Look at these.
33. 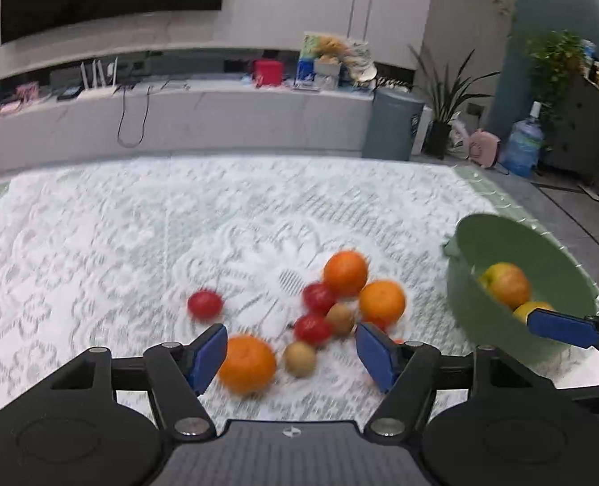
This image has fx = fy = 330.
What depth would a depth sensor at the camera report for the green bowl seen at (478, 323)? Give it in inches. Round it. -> 11
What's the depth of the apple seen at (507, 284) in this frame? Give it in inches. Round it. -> 12
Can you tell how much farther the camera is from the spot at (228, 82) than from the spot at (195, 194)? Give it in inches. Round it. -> 42
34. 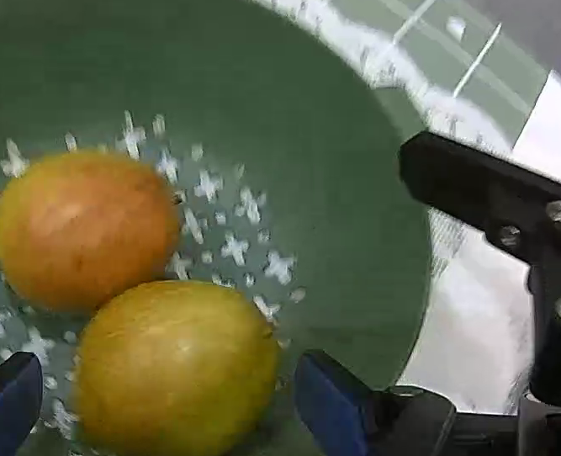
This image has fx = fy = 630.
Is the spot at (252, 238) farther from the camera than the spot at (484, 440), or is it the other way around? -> spot at (252, 238)
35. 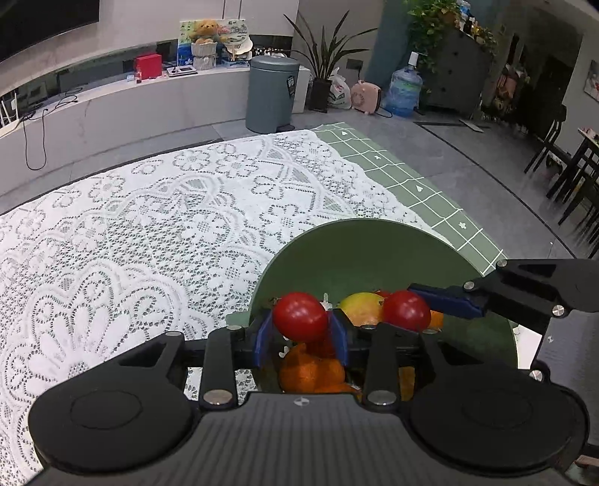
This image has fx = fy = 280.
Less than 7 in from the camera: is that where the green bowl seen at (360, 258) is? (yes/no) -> no
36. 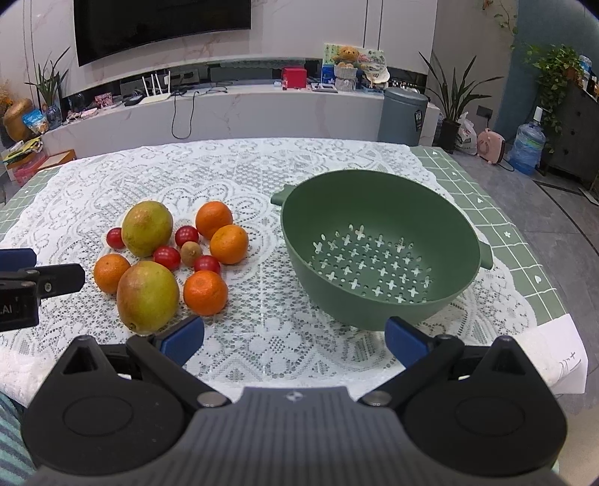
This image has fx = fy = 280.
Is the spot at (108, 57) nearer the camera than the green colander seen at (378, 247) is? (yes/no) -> no
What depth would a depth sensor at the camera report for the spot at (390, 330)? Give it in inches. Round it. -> 5
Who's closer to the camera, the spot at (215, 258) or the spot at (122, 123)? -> spot at (215, 258)
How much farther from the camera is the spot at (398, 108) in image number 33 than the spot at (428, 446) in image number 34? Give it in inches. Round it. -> 53
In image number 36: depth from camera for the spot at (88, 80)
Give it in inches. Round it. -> 51
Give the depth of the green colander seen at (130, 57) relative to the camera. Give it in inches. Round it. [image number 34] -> 10
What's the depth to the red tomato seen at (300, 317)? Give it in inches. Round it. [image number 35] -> 6
